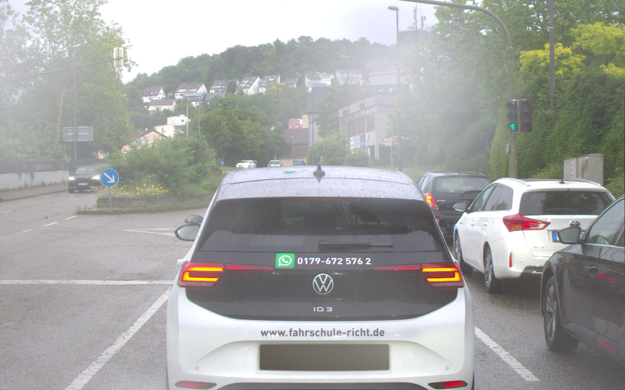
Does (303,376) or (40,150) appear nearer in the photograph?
(303,376)

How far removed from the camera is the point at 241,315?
5882 millimetres

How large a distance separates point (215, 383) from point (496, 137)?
3747 cm

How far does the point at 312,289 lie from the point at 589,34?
48255 mm

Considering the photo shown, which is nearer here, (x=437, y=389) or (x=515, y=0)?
(x=437, y=389)

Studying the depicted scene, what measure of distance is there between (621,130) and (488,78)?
64.4ft

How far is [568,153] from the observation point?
30702mm

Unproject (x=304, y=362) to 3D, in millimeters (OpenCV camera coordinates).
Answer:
(-30, 888, 5807)

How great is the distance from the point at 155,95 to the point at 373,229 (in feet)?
99.8

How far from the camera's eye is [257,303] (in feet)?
19.1

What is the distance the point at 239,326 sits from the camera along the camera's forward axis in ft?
19.5

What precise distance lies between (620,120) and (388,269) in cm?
2378

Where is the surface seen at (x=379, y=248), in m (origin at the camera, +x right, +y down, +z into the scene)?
(0.36, 0.30, 5.83)

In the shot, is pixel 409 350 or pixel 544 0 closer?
pixel 409 350

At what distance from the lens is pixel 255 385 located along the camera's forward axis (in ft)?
19.1

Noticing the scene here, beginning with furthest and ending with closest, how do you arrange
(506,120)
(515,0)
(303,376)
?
(515,0), (506,120), (303,376)

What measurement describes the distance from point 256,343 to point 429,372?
3.03 ft

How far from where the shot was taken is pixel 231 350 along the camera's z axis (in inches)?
231

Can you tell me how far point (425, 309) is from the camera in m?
5.89

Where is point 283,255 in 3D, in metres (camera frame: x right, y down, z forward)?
(-0.14, 0.34, 5.94)

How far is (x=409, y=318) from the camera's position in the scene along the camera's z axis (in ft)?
19.5

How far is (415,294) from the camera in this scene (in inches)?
236

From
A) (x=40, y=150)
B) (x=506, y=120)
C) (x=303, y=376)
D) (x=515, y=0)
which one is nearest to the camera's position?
(x=303, y=376)
